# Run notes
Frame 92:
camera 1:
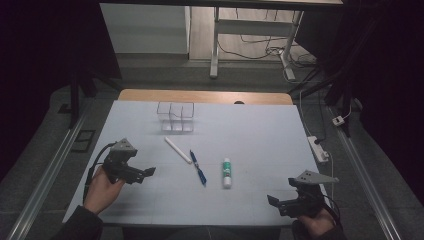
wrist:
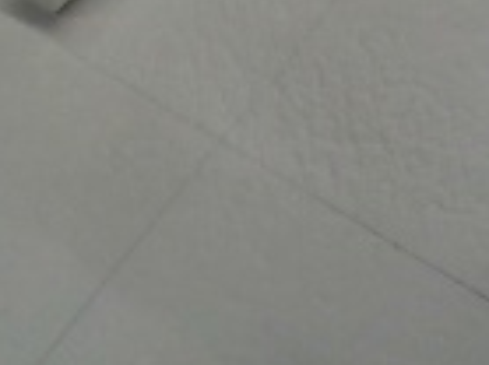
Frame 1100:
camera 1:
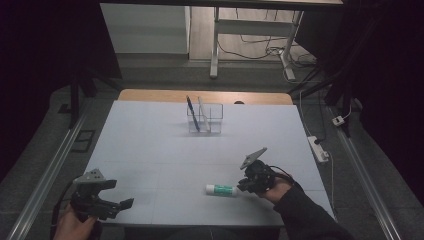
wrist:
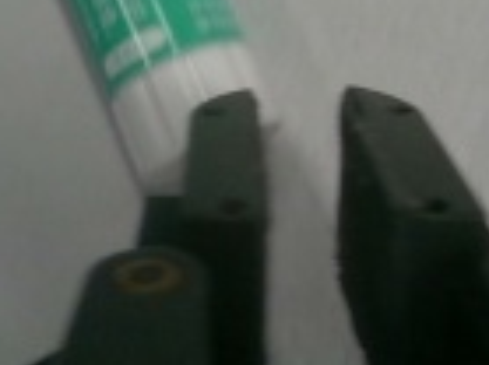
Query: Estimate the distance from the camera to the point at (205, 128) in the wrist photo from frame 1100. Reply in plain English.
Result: That's 9.3cm.
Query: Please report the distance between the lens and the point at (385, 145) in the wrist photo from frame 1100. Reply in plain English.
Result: Maybe 8.9cm.
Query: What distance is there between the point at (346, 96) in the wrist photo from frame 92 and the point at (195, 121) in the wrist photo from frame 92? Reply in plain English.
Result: 4.2cm or so.
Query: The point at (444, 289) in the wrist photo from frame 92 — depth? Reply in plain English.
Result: Depth: 18.3cm.
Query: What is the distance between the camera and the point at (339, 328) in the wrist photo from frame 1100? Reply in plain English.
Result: Around 13.6cm.
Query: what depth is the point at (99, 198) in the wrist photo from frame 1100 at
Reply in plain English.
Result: 14.2cm from the camera.
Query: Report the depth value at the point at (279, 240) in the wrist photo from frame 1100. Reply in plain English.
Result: 13.8cm.
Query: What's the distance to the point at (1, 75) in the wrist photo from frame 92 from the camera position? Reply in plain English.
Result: Roughly 22.9cm from the viewpoint.
